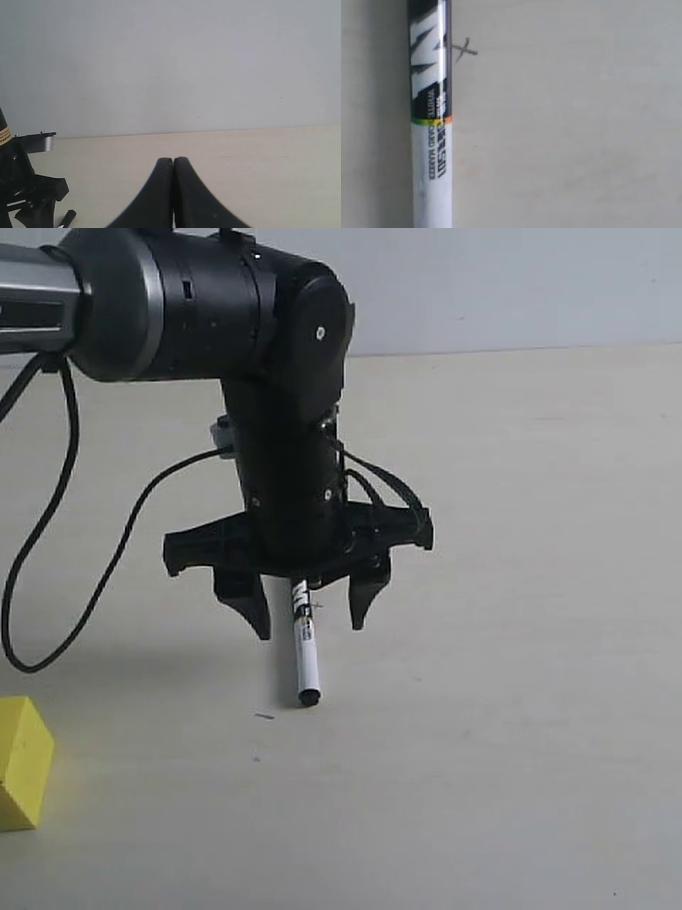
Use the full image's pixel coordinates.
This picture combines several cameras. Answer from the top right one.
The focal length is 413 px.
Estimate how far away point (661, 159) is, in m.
0.17
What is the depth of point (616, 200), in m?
0.17
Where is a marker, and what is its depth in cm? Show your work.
Pixel: (433, 145)
Edges: (411, 131), (451, 130)
Span in pixels = sqrt((451 - 411)^2 + (131 - 130)^2) = 40 px
Actual span: about 1.4 cm
Depth = focal length * actual span / span in pixels = 413 * 1.4 / 40 = 14.5 cm
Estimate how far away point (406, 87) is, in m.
0.15
